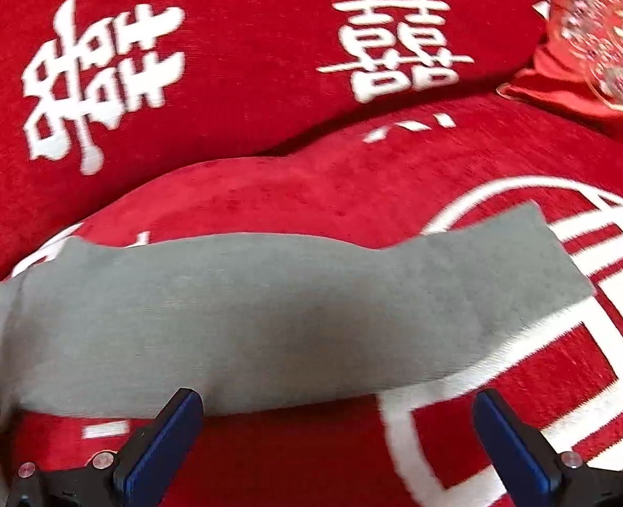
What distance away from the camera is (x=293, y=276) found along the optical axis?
193mm

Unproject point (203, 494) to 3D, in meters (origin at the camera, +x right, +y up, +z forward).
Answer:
(-0.051, -0.103, 0.106)

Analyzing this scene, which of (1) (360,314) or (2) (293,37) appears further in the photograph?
(2) (293,37)

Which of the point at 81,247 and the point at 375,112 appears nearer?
the point at 81,247

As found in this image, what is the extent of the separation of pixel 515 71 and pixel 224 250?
48.1 centimetres

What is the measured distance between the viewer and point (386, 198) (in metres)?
0.26

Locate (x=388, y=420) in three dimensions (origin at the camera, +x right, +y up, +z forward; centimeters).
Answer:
(3.5, -7.5, 12.8)

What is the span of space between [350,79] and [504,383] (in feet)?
1.08

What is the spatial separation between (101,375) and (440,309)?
0.20m

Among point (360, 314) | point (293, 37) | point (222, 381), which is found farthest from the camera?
point (293, 37)

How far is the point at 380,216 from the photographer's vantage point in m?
0.25

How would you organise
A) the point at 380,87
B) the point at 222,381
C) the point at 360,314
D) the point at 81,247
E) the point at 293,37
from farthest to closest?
the point at 380,87
the point at 293,37
the point at 81,247
the point at 360,314
the point at 222,381

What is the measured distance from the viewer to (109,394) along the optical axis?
0.14 metres

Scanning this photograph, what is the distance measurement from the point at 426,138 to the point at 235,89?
0.661ft

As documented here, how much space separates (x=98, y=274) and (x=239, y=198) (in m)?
0.13

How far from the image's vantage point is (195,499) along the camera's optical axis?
0.10 metres

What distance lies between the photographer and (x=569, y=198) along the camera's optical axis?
0.19 m

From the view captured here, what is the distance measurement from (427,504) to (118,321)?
20.1 centimetres

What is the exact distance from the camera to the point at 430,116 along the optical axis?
313 mm

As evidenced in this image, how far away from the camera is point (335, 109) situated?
1.106 ft

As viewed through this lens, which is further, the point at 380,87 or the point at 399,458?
the point at 380,87

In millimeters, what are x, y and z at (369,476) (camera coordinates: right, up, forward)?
(23, -93, 109)

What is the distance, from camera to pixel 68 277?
8.05 inches
